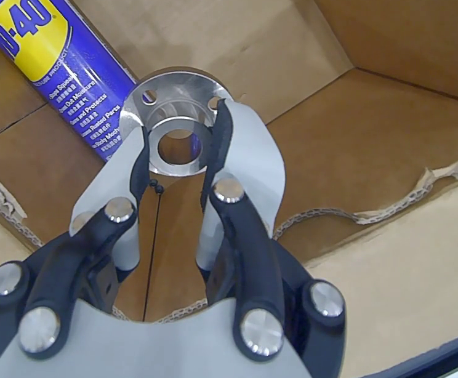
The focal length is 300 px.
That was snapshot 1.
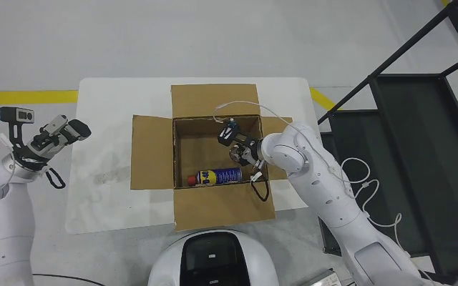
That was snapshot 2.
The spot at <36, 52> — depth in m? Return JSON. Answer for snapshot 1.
{"result_m": 0.17}
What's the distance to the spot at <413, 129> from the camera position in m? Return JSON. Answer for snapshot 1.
{"result_m": 0.18}
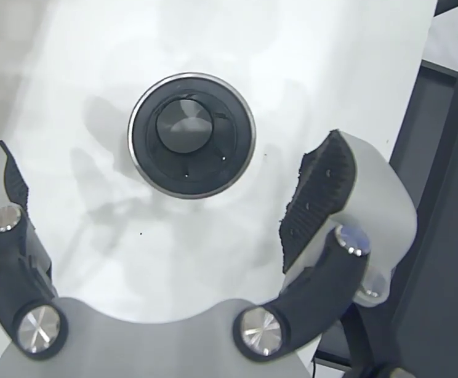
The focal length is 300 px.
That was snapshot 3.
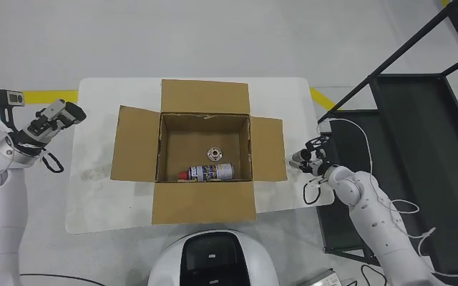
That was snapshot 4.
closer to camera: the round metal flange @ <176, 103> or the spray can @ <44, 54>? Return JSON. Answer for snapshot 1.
{"result": "round metal flange"}
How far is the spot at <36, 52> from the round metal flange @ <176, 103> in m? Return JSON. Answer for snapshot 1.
{"result_m": 0.13}
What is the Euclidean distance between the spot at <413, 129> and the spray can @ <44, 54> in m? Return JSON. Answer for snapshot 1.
{"result_m": 0.23}
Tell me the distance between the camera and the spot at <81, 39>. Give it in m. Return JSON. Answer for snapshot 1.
{"result_m": 0.18}
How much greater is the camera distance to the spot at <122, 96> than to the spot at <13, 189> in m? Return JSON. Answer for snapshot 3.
{"result_m": 0.09}
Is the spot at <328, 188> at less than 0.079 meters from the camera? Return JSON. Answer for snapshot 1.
{"result": false}
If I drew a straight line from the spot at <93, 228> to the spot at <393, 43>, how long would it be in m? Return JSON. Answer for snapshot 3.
{"result_m": 0.23}
